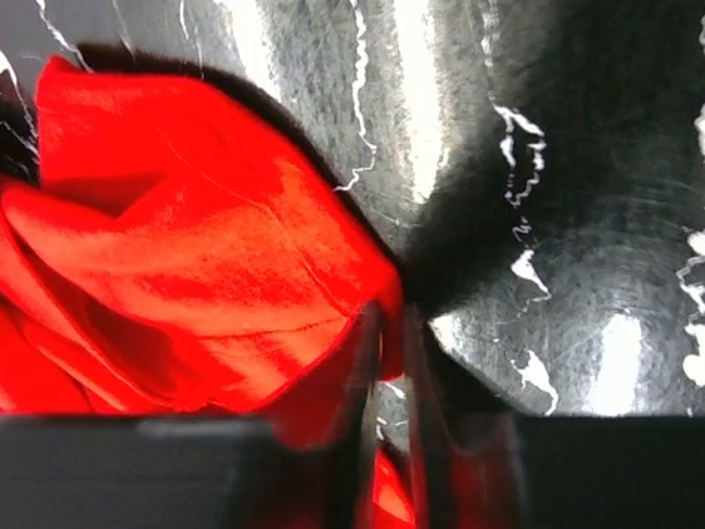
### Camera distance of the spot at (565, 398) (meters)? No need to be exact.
0.15

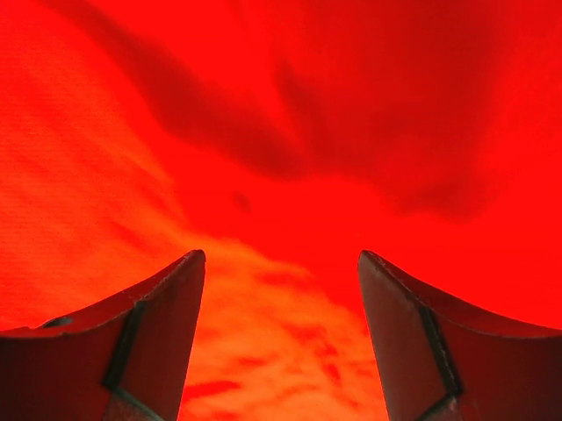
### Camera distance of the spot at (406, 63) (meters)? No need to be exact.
0.13

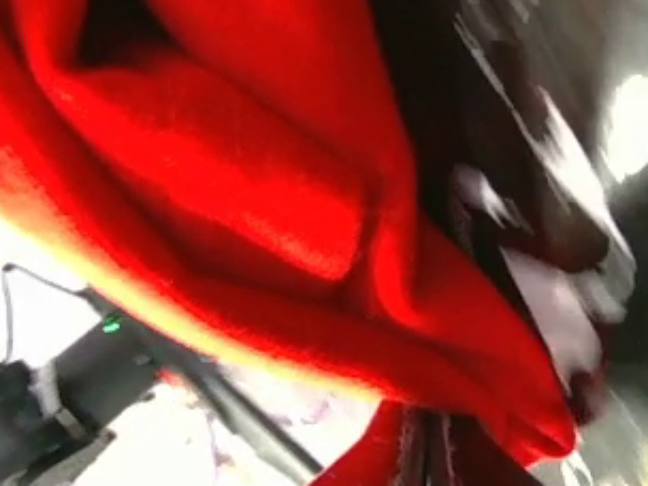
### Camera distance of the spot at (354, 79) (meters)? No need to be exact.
0.09

